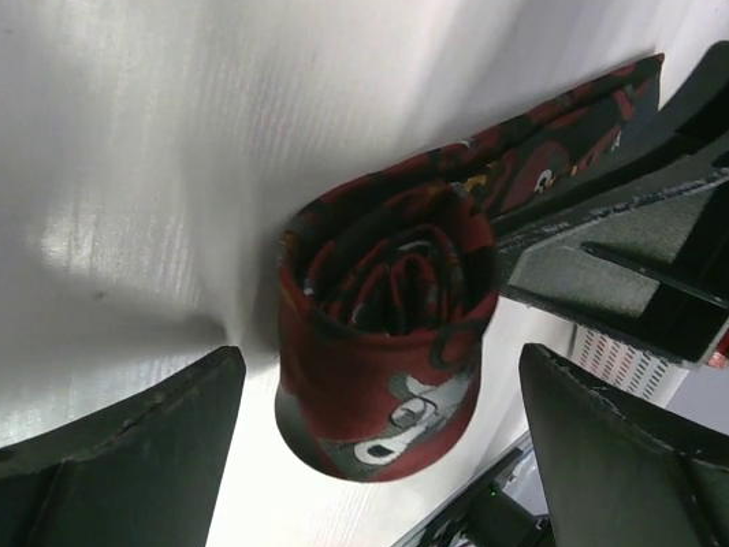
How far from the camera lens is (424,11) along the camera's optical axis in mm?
147

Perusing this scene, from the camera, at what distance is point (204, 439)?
11.9 centimetres

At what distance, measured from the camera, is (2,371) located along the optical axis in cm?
10.6

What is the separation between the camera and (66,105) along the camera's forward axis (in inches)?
3.62

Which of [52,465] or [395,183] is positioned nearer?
[52,465]

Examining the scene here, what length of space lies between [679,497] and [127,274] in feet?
0.359

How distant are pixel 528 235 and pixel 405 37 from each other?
0.067 meters

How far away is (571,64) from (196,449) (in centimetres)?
21.5

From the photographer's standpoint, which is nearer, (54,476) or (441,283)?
(54,476)

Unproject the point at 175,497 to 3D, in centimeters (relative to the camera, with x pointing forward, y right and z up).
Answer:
(10.3, -3.7, -4.3)

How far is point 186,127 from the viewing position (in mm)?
111

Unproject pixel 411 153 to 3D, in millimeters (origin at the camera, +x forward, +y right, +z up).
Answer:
(175, 15, 39)

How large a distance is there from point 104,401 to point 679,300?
0.169 m

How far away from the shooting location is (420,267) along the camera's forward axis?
15.7cm

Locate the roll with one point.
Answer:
(387, 332)

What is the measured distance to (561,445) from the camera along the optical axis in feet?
0.372

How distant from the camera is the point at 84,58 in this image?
91 mm

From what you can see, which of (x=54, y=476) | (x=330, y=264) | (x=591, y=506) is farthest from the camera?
(x=330, y=264)
